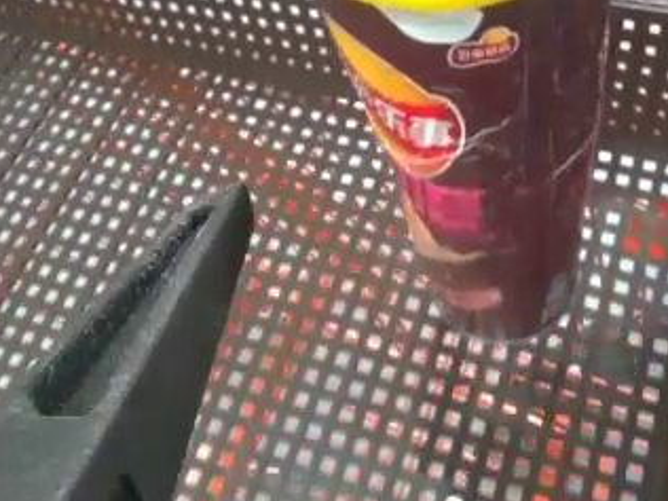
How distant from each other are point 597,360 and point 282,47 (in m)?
0.23

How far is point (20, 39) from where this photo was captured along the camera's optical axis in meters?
0.46

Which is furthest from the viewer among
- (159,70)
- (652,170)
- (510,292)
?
(159,70)

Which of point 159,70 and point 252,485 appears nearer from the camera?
point 252,485

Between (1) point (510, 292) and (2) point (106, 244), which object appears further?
(2) point (106, 244)

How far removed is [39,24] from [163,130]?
0.11 metres

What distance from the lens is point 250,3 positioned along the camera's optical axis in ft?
1.18

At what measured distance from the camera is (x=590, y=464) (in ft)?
0.89

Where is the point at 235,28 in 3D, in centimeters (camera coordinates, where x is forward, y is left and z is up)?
(37.8, 5.0, 11.7)

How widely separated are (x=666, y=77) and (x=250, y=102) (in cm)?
22.0

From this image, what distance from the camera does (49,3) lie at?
43.0 cm

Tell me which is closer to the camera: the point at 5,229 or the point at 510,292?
the point at 510,292

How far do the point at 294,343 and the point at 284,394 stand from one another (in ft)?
0.08

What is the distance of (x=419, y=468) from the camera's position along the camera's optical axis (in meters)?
0.29

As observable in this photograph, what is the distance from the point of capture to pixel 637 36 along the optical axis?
27.5 centimetres

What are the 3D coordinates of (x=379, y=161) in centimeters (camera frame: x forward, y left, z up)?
(36.2, -2.5, 4.6)

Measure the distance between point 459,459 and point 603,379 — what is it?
0.07 metres

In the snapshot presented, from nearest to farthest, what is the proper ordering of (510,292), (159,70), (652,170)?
1. (510,292)
2. (652,170)
3. (159,70)

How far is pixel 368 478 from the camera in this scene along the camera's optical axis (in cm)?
29.4

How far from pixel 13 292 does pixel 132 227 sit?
0.216 ft

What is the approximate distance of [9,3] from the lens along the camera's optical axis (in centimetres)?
44.5

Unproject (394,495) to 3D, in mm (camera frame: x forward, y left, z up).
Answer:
(288, -26, -103)

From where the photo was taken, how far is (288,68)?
1.249 ft
